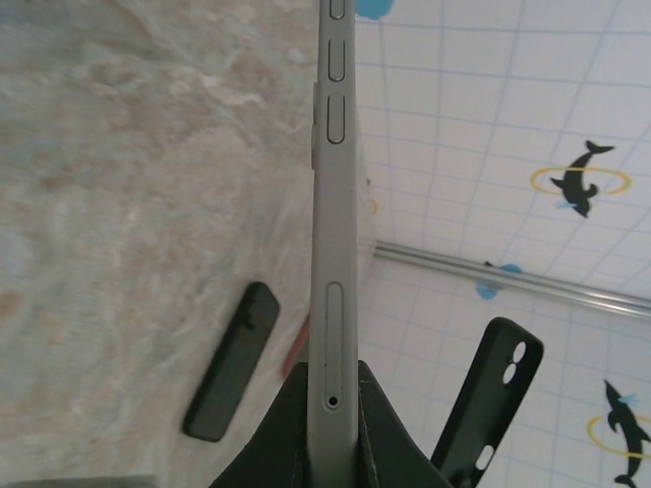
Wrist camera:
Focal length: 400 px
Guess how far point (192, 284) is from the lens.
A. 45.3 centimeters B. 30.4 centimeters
B
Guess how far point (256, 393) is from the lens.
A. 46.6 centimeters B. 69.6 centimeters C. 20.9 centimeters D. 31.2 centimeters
A
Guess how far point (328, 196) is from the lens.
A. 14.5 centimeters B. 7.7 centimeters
B
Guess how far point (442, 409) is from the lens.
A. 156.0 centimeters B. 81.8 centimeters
B
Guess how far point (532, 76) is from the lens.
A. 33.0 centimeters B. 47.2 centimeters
B
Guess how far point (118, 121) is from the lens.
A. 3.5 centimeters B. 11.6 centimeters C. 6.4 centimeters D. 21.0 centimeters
D
